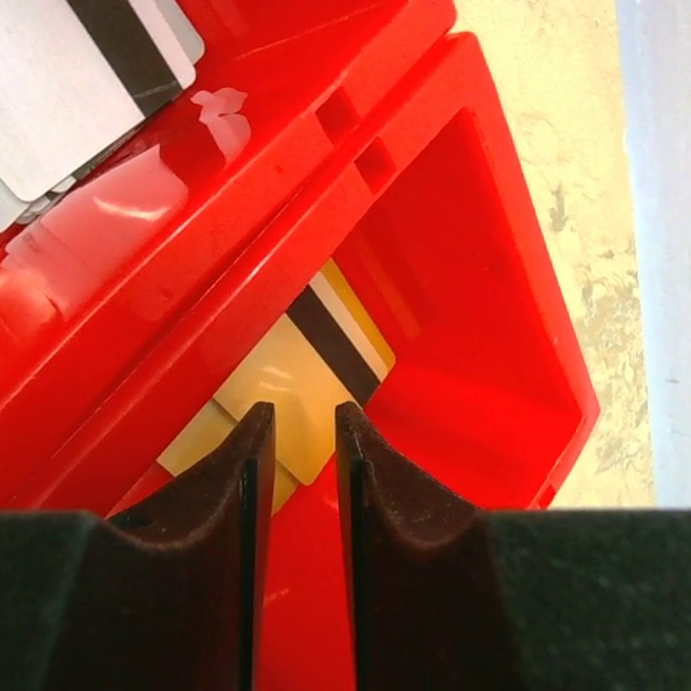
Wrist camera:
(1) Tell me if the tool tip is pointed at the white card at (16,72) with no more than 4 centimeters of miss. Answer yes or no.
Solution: no
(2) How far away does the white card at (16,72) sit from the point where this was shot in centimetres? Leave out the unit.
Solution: 11.6
